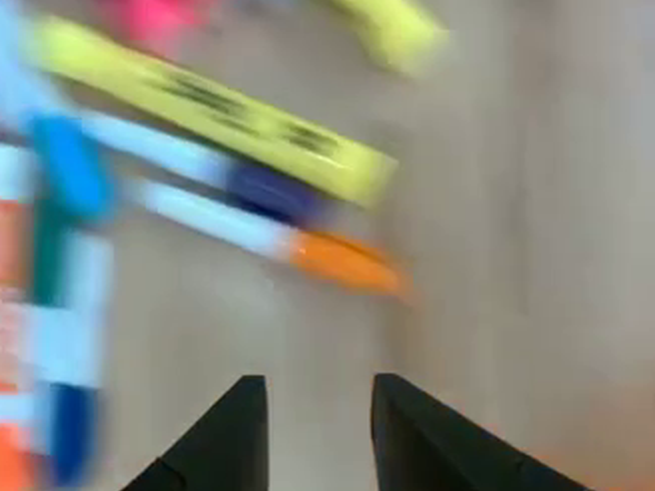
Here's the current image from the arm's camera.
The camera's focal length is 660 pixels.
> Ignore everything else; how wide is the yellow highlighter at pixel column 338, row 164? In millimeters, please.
18mm
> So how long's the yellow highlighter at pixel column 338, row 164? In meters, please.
0.129m
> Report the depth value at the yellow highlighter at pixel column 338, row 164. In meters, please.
0.205m
